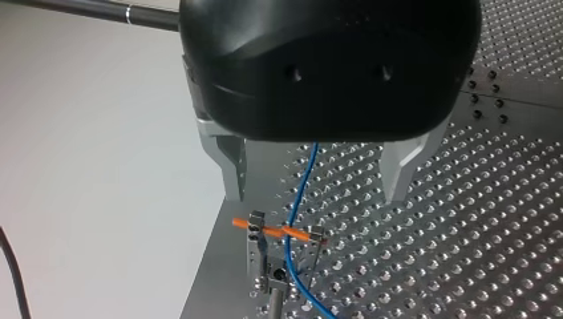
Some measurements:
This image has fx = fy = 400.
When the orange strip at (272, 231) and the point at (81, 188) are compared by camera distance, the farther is the point at (81, 188).
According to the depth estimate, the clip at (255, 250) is 7.1 inches from the camera.
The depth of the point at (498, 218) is 15.2 inches.
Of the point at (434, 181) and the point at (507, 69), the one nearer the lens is the point at (434, 181).
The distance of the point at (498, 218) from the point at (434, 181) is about 2.6 inches.
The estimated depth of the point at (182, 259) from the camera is 13.8 inches.
